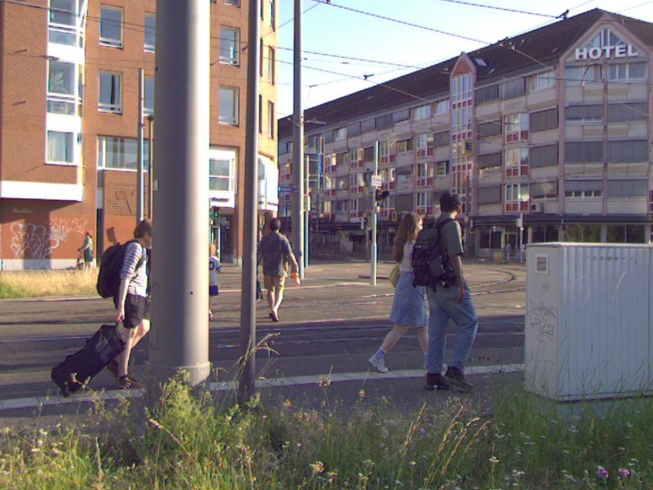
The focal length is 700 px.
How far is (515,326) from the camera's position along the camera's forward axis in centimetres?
483

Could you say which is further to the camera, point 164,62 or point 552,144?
point 552,144

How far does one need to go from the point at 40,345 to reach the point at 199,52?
5.61 metres

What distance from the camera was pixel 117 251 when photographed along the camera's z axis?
6.24 m

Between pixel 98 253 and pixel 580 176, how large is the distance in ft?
190

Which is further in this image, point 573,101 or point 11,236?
point 573,101

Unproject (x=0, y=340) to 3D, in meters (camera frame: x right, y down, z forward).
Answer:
(-4.23, 1.19, 8.80)

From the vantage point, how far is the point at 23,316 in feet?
38.3

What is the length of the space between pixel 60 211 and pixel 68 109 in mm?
4830

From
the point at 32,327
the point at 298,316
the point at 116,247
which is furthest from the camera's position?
the point at 298,316

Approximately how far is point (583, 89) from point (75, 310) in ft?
180

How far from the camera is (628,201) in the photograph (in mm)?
58694

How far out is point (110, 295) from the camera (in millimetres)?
6241

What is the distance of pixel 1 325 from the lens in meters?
10.5

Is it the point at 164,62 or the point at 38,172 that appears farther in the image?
the point at 38,172

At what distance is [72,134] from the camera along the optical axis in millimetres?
33174

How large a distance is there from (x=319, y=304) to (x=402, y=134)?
66496mm

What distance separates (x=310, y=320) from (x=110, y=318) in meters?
5.75

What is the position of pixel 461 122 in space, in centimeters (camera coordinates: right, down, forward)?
(1303, -1152, 6953)

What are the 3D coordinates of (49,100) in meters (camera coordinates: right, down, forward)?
(-13.45, -6.69, 32.79)

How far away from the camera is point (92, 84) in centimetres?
3448

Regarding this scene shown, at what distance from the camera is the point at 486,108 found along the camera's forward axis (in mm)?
67083

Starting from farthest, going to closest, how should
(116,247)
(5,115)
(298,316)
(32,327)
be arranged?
(5,115) > (298,316) > (32,327) > (116,247)
